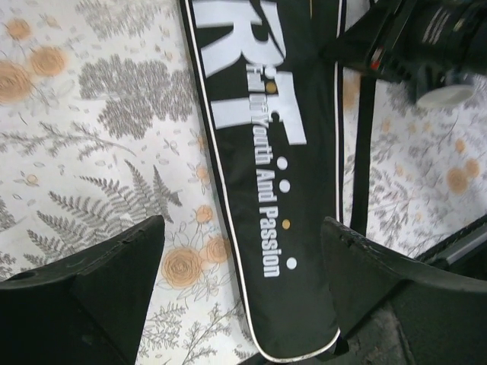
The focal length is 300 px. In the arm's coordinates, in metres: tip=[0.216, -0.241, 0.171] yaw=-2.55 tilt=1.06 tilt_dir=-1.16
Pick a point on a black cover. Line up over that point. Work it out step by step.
Black cover: pixel (269, 94)
Going straight down, the gripper lands at: (191, 229)
Offset right in the image ≈ 0.075 m
Offset up in the image ≈ 0.147 m
Image right, in the arm's axes = (cos(yaw), sin(yaw)) = (cos(-2.55), sin(-2.55)) = (-0.830, -0.558)
Image up, in the arm's axes = (-sin(yaw), cos(yaw)) = (0.558, -0.830)
Move = offset right · image right + offset up · image up = 0.075 · (-0.830, -0.558) + 0.147 · (0.558, -0.830) = (0.020, -0.164) m
Target = tip + move = (0.216, -0.241) + (0.020, -0.164) = (0.236, -0.405) m
Length of the move = √(0.020² + (-0.164)²) = 0.165 m
Already lined up (within 0.02 m)? 0.165 ≥ 0.02, so no
